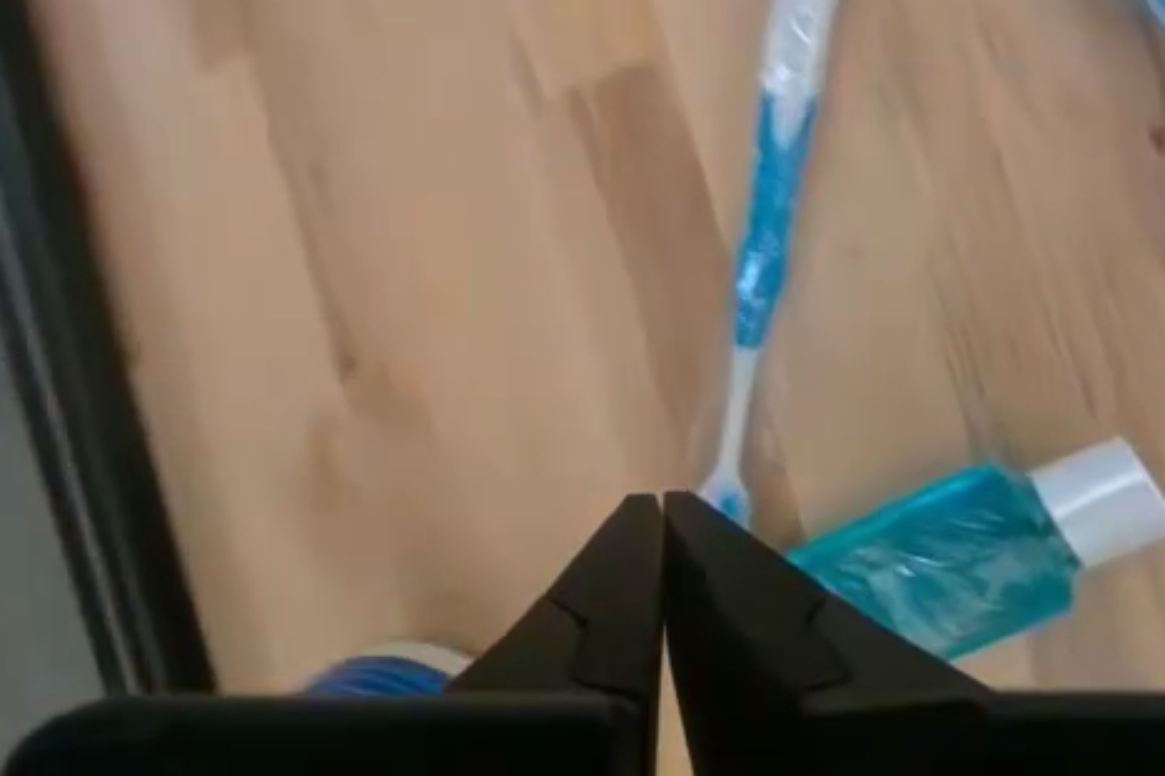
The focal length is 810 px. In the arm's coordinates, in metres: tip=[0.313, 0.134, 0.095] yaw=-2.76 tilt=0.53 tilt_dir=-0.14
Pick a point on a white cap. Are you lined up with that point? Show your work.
White cap: at (1106, 502)
Going straight down, the gripper lands at: (822, 414)
Error right in the image ≈ 0.060 m
Error up in the image ≈ -0.013 m
Image right, in the arm's axes = (cos(yaw), sin(yaw)) = (cos(-2.76), sin(-2.76)) = (-0.928, -0.372)
Image up, in the arm's axes = (-sin(yaw), cos(yaw)) = (0.372, -0.928)
Move = error right × image right + error up × image up = 0.060 × (-0.928, -0.372) + (-0.013) × (0.372, -0.928) = (-0.061, -0.010) m
Goal = tip + move = (0.313, 0.134) + (-0.061, -0.010) = (0.252, 0.124) m
Length of the move = √((-0.061)² + (-0.010)²) = 0.062 m
Lined up (within 0.02 m)? 0.062 ≥ 0.02, so no
